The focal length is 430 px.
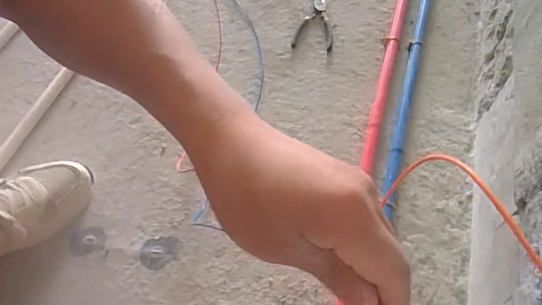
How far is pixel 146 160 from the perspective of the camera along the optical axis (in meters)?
0.71

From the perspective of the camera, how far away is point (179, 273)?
602 millimetres

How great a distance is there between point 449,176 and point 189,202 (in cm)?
41.2

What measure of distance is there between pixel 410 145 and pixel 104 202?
0.51m

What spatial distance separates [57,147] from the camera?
2.384 ft

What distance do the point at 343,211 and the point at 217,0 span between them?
0.83 m

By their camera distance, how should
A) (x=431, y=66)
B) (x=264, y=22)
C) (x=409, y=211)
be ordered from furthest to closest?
(x=264, y=22)
(x=431, y=66)
(x=409, y=211)

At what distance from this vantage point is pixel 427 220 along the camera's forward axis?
63.4 centimetres

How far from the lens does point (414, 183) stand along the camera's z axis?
2.196ft

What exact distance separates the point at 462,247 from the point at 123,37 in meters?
0.53

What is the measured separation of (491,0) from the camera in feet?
2.73

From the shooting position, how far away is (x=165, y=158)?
71.8 centimetres

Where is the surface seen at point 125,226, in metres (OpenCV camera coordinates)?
(-0.219, 0.111, 0.644)

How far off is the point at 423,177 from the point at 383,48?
0.30 meters

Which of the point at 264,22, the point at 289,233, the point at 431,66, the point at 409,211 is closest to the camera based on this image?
the point at 289,233

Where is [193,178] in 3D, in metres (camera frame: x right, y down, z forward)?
(-0.124, 0.042, 0.685)

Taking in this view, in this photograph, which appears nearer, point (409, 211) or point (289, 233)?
point (289, 233)

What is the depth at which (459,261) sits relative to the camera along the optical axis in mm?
601

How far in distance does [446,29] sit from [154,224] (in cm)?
67.8

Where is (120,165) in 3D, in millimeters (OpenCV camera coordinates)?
(-249, 22, 708)

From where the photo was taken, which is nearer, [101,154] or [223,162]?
[223,162]

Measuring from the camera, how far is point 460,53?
0.83 metres

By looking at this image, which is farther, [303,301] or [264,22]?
[264,22]
